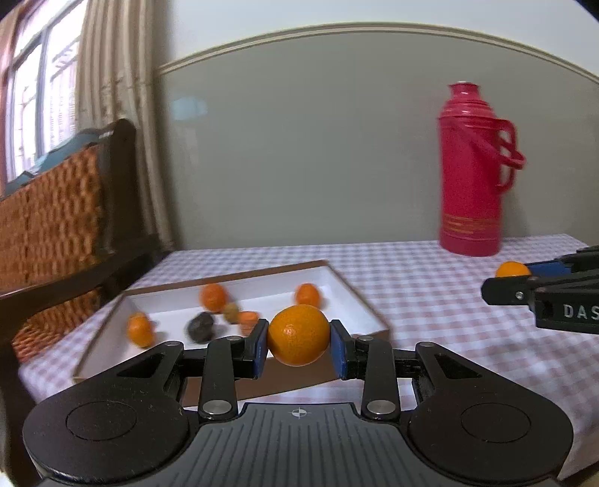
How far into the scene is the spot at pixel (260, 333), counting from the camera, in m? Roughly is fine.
~0.12 m
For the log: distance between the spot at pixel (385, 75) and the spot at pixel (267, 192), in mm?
~418 mm
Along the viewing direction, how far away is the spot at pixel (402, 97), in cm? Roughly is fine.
~55 cm
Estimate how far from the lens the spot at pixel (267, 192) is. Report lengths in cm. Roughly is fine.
~68 cm
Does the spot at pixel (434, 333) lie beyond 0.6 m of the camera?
no
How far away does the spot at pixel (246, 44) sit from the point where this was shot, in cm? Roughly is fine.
~55 cm
